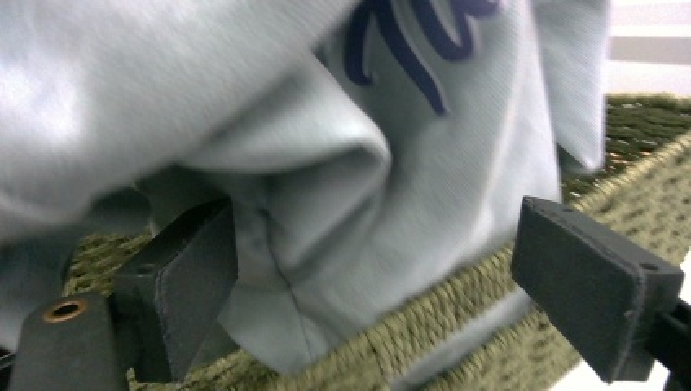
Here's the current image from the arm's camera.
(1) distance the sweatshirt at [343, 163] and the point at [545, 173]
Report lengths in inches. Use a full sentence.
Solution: In the real scene, the sweatshirt at [343, 163] and the point at [545, 173] are separated by 3.2 in, point to point.
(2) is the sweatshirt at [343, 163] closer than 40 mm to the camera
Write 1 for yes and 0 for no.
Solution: 0
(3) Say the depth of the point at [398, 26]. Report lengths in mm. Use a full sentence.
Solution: The point at [398, 26] appears at a camera distance of 101 mm.
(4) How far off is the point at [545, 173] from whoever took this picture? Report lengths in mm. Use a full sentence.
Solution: The depth of the point at [545, 173] is 130 mm.
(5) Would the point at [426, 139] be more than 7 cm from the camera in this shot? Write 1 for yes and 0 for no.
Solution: 1
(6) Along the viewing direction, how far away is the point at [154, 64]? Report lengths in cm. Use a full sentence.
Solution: The point at [154, 64] is at a depth of 7.0 cm.
